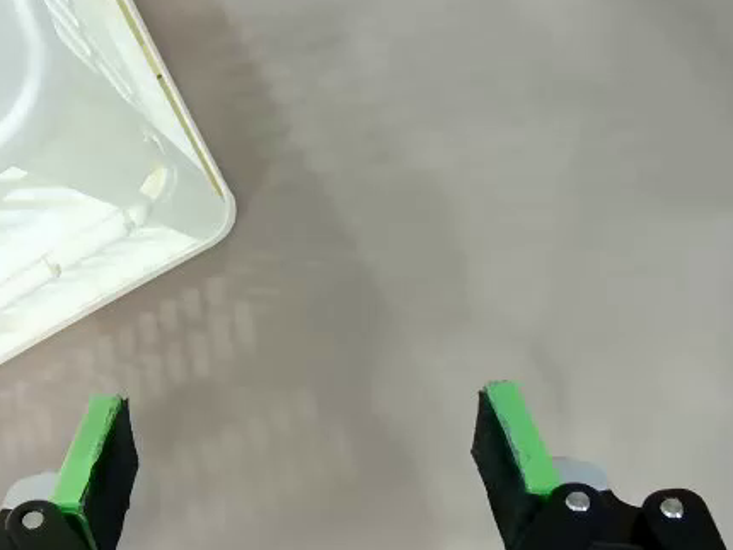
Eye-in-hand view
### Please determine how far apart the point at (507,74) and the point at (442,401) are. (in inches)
around 5.6 in

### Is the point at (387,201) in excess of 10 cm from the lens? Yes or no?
yes

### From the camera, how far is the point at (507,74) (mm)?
around 257 mm

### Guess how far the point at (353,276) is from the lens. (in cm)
around 25.3 cm

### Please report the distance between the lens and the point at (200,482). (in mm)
around 249 mm

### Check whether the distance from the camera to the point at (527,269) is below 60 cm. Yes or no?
yes

